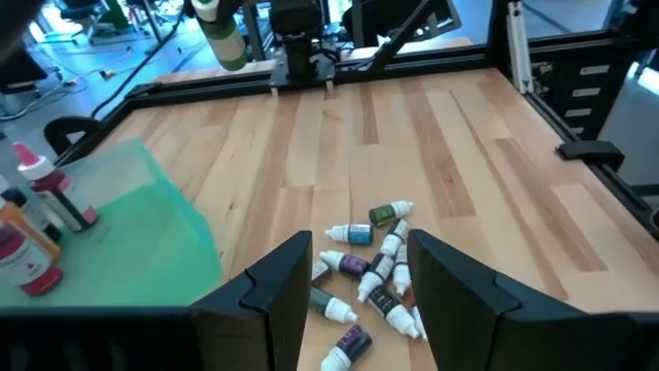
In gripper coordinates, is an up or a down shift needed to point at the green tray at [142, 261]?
Down

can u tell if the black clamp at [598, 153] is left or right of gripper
Right

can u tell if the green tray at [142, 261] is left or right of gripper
Left

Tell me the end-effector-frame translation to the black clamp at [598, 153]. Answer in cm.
Right: 29.9 centimeters; down: 3.7 centimeters; forward: 27.9 centimeters

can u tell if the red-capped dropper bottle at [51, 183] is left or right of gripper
Left

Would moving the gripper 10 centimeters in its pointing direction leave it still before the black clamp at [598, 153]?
Yes

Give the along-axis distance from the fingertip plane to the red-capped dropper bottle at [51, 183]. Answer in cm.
Approximately 25.1 centimeters

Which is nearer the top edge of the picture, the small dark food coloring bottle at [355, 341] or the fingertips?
The fingertips

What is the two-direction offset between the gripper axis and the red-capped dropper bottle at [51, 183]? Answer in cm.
Left: 32.4 centimeters; down: 6.6 centimeters

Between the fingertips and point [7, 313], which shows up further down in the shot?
Point [7, 313]

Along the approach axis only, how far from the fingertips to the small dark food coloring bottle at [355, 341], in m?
Approximately 0.098 meters

